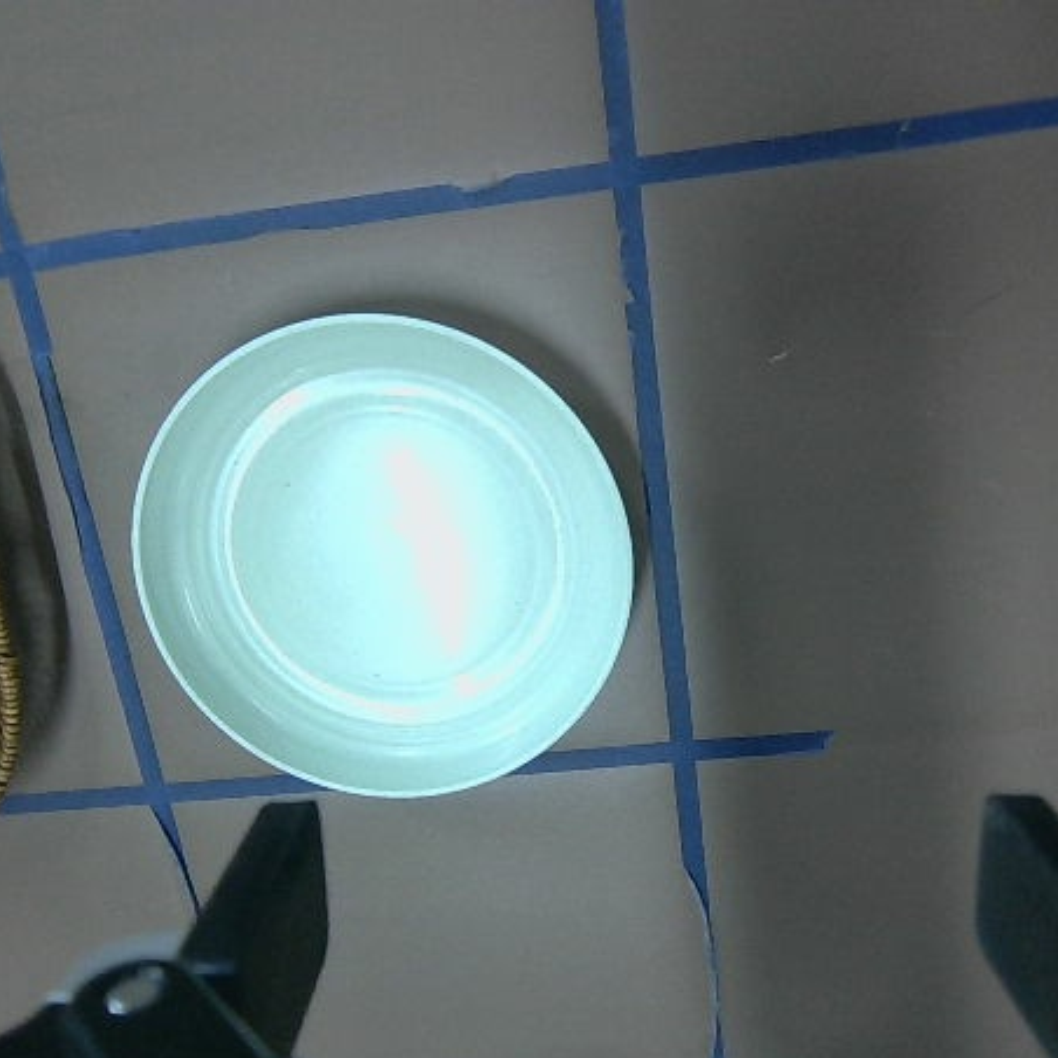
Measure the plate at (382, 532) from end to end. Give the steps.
Real span ~ 19.6 cm
Edges: (134, 554), (630, 554)
Span in pixels = 630 - 134 = 496 px
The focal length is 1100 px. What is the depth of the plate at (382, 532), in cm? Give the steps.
Distance = focal length * real span / span in pixels = 1100 * 19.6 / 496 = 43.5 cm
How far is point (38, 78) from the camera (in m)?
0.403
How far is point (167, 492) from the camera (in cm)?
42.9
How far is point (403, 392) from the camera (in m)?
0.418
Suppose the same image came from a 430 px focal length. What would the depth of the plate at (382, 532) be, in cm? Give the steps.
Distance = focal length * real span / span in pixels = 430 * 19.6 / 496 = 17.0 cm
